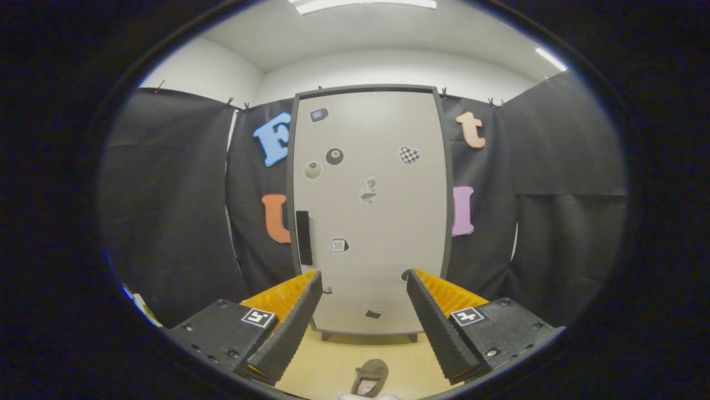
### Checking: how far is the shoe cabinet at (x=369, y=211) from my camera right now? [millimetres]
438 millimetres.

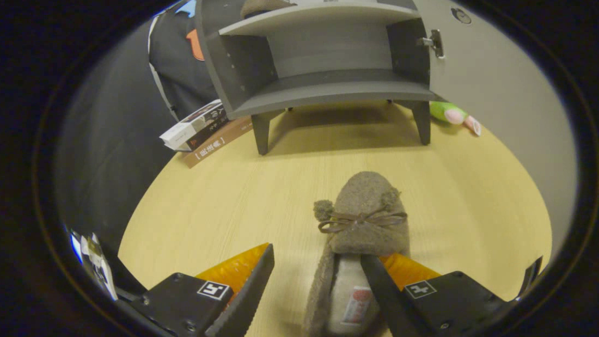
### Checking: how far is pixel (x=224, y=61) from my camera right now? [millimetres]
217 millimetres.

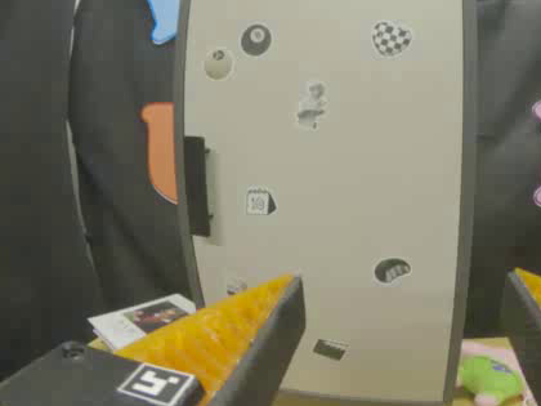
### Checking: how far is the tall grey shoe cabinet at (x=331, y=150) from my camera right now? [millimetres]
492 millimetres.

